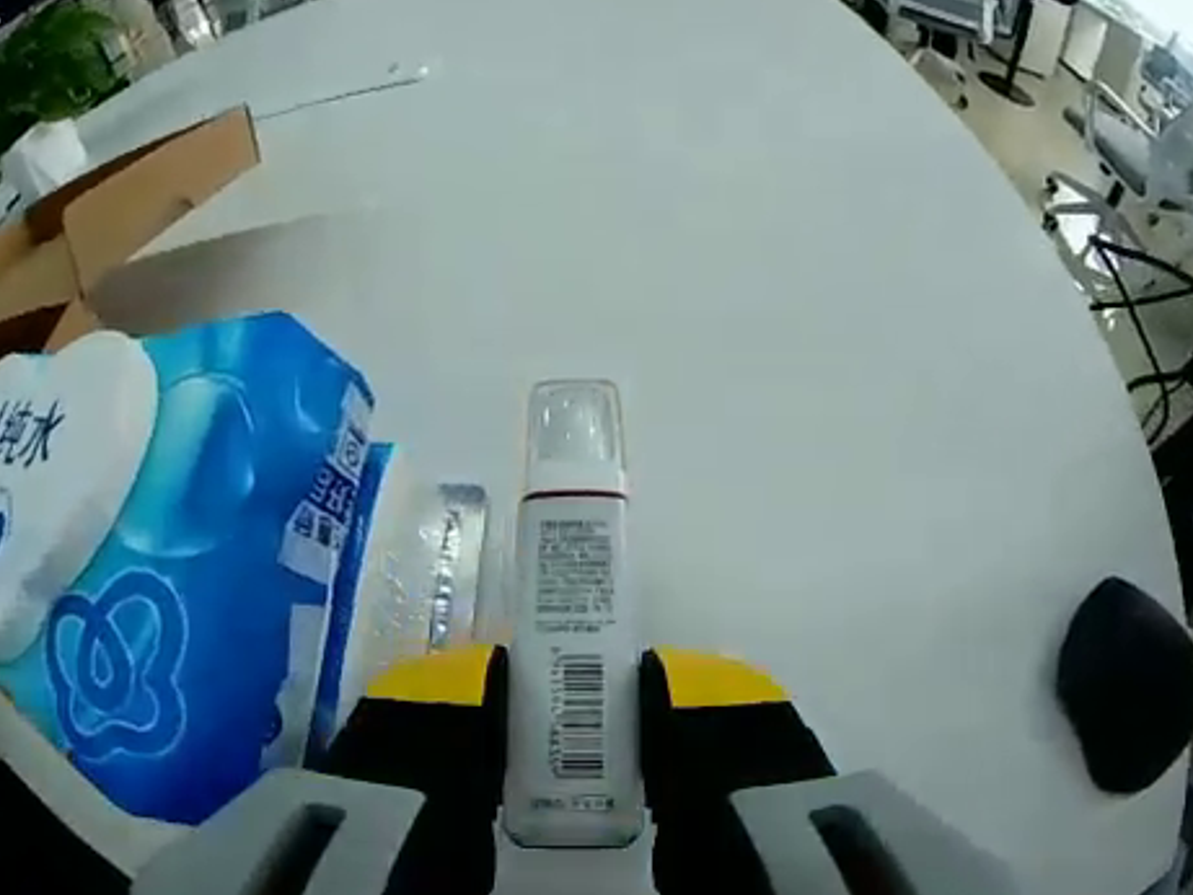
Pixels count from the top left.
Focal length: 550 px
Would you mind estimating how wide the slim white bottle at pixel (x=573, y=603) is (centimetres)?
Just about 2.3 centimetres.
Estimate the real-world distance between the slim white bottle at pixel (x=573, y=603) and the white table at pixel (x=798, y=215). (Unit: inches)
Approximately 9.3 inches.
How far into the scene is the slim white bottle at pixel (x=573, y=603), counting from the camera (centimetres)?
Close to 10.4 centimetres.
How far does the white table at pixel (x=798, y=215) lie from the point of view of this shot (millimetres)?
Depth: 252 millimetres.
